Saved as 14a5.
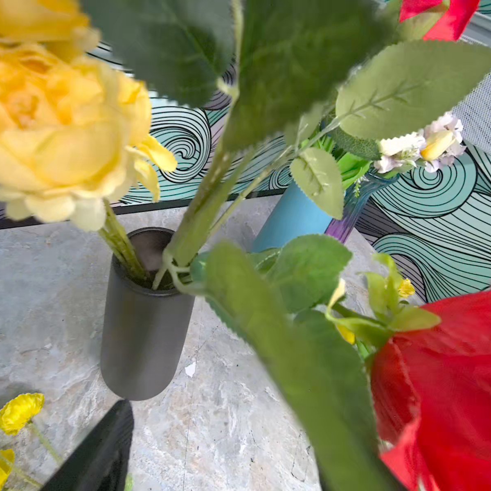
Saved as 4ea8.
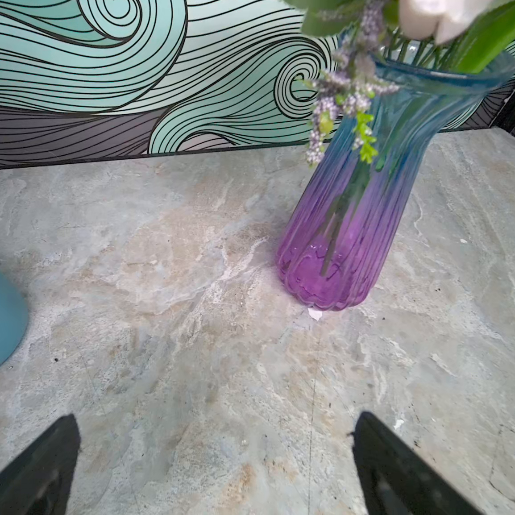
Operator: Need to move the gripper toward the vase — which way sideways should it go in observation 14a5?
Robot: left
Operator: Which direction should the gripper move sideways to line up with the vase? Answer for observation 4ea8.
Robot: right
